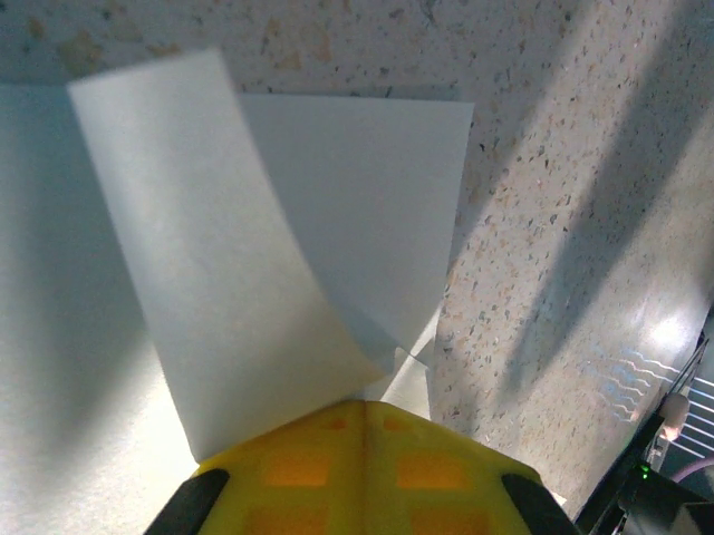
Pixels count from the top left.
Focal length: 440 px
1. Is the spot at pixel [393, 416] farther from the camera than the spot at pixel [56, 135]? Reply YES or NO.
YES
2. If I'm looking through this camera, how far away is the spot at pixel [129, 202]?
51 mm
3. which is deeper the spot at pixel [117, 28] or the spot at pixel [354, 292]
The spot at pixel [354, 292]
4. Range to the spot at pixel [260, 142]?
60 mm
